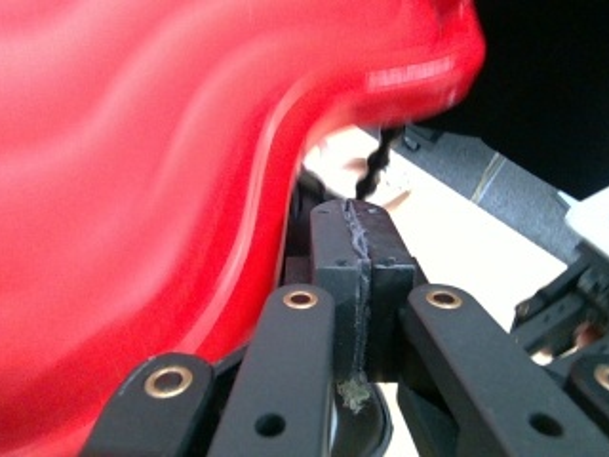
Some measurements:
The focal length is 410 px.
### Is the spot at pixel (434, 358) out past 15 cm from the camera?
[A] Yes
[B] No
[B] No

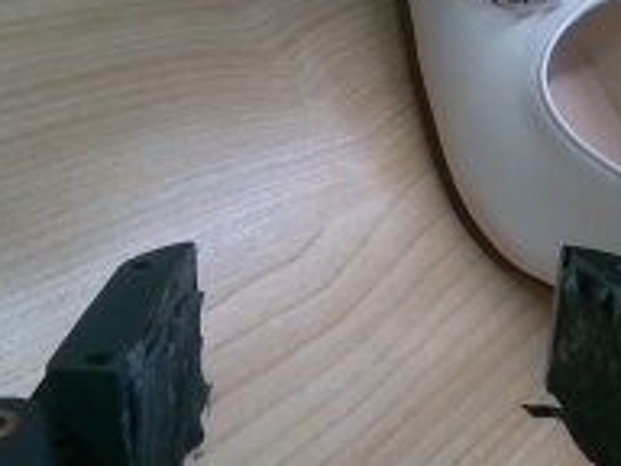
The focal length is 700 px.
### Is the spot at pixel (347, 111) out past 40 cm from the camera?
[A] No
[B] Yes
[A] No

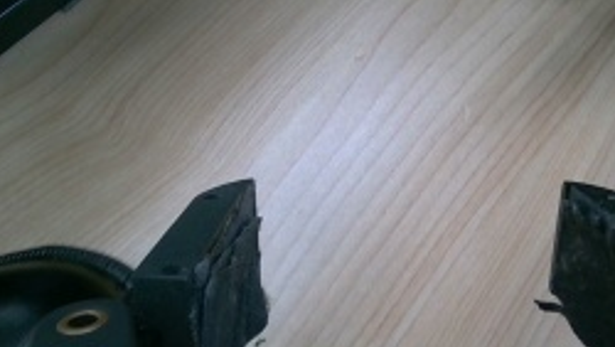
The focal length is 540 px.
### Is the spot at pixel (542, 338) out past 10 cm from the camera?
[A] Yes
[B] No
[A] Yes

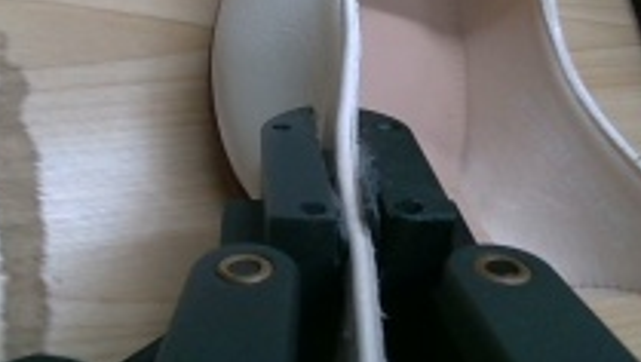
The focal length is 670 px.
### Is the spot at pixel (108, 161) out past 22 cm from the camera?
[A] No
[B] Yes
[A] No

